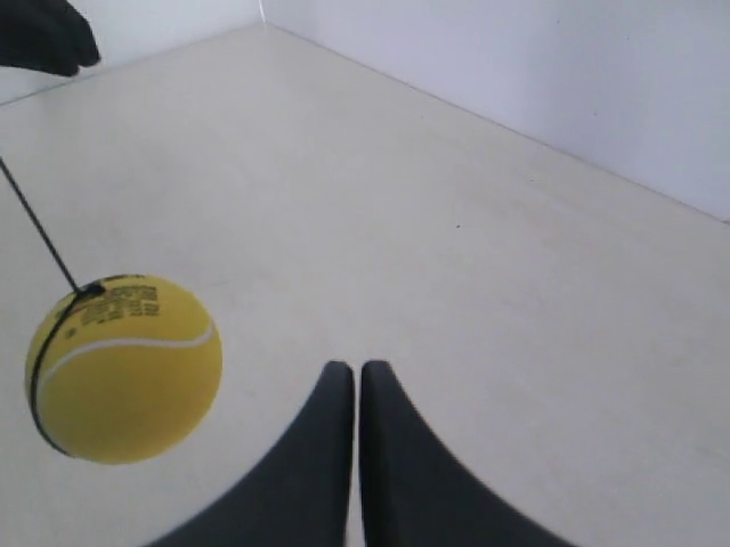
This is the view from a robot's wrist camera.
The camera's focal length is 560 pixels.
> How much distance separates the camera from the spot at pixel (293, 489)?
Roughly 7.1 centimetres.
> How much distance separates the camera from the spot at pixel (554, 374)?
Roughly 32.0 centimetres.
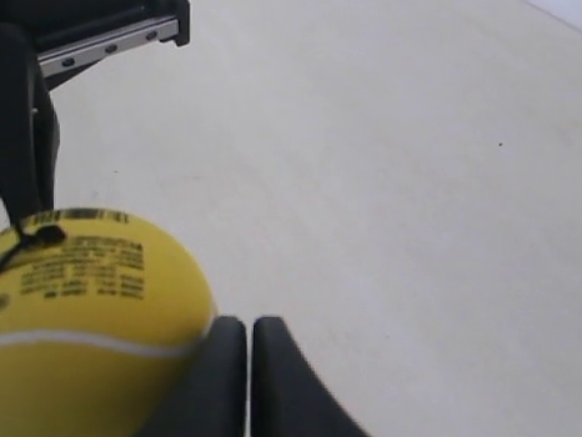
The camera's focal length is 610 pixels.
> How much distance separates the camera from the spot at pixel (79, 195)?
Roughly 37.5 centimetres.
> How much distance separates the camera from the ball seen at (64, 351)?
Roughly 9.8 centimetres.
